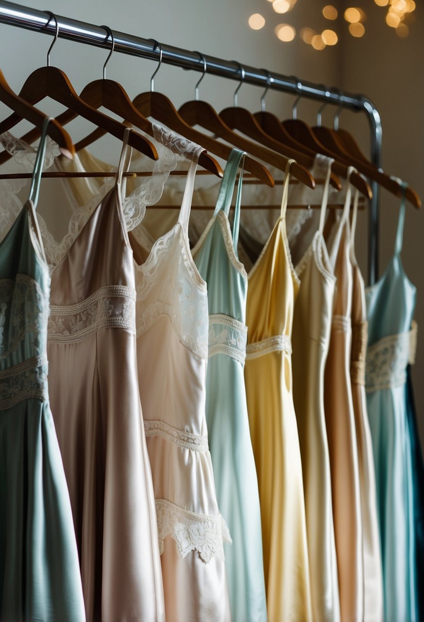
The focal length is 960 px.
I'd like the real length of the hanger hook at (56, 34), please. (in cm) Answer: 7 centimetres.
Measure how far the embroidered lace band at (93, 314) and the wooden hanger at (182, 127) are from each other. (in cm) Answer: 32 centimetres.
